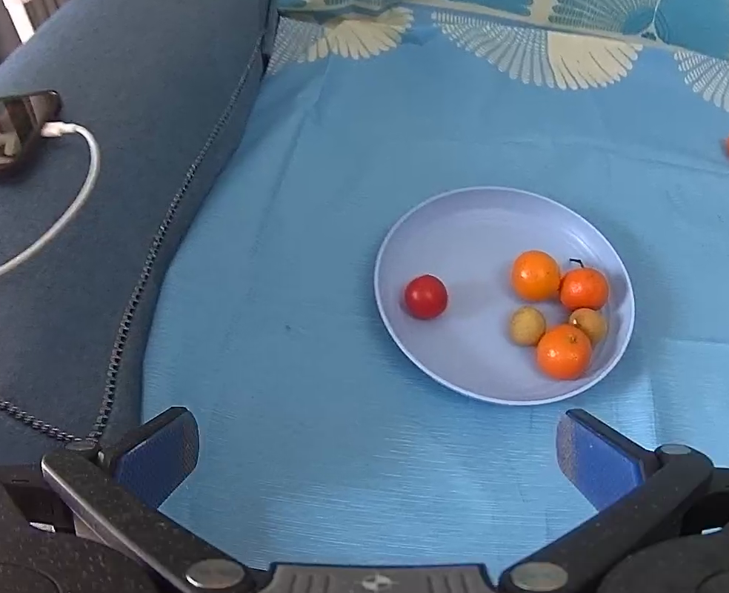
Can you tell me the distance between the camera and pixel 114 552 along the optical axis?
6.2cm

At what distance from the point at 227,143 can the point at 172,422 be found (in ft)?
1.42

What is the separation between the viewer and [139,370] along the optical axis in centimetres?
35.0

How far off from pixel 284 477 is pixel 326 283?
5.99 inches

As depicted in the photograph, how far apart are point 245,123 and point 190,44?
0.12 m

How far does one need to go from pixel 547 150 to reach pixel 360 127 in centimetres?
18.5

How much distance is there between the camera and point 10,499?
7.2 cm

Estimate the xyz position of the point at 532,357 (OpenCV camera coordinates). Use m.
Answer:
(0.118, 0.043, 0.375)

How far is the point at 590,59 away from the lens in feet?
1.91

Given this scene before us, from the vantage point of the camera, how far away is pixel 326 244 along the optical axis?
0.44 meters

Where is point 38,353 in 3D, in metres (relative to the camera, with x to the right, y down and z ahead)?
(-0.186, 0.034, 0.275)

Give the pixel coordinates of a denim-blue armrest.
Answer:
(107, 137)

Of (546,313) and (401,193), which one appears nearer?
(546,313)

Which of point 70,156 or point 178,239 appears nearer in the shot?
point 70,156

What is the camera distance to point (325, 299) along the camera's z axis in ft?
1.35

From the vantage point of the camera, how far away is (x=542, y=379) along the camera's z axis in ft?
1.20

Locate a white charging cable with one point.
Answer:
(49, 237)

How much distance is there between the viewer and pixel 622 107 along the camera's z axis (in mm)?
541

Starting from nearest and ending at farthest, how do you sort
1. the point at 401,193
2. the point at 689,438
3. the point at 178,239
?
the point at 689,438 → the point at 178,239 → the point at 401,193
